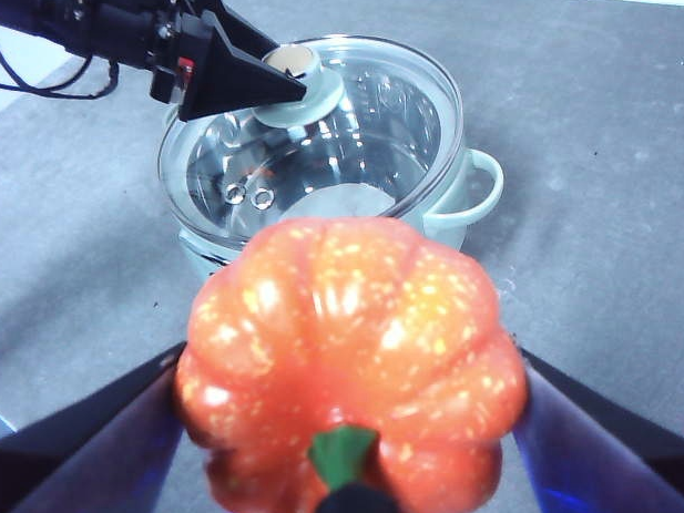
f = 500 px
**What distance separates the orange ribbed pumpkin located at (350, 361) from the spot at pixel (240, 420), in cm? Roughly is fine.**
2

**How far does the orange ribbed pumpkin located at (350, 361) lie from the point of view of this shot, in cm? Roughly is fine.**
9

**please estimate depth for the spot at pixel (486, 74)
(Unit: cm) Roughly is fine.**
62

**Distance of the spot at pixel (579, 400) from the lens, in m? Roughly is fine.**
0.08

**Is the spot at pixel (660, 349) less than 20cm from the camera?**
No.

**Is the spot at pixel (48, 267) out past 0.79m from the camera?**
No.

